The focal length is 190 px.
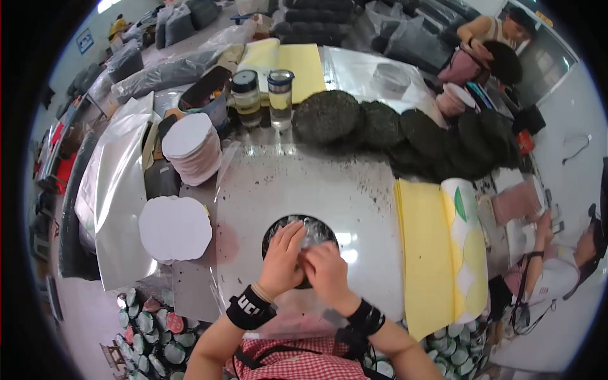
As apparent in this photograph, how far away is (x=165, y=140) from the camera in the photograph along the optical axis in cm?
36.7

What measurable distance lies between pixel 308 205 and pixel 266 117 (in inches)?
13.02

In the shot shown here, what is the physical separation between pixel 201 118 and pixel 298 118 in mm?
286

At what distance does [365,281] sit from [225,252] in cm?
36.9

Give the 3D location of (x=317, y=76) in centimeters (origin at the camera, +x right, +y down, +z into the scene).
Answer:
(-1.6, -50.8, 67.0)

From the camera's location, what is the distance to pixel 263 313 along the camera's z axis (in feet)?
1.110

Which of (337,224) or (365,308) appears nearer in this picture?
(365,308)

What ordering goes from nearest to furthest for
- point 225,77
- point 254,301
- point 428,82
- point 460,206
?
point 254,301 → point 225,77 → point 460,206 → point 428,82

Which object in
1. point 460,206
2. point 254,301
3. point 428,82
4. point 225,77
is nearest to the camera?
point 254,301

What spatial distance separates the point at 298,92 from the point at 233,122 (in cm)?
24.7

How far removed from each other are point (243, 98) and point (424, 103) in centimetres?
77.6

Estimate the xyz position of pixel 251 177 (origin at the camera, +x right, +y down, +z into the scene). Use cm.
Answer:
(-19.3, -6.6, 51.3)

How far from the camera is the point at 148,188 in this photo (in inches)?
17.25

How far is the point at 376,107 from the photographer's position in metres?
0.590

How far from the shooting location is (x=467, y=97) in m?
0.648

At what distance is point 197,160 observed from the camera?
1.335 ft

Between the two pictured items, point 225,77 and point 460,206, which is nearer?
point 225,77

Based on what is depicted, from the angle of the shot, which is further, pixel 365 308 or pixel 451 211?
pixel 451 211

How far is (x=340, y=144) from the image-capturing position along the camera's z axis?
0.516 meters

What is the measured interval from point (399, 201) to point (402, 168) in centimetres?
12.6

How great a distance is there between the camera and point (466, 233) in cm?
49.8

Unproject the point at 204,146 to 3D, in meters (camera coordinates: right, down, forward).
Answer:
(-0.288, -0.136, 0.405)

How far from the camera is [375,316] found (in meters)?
0.334
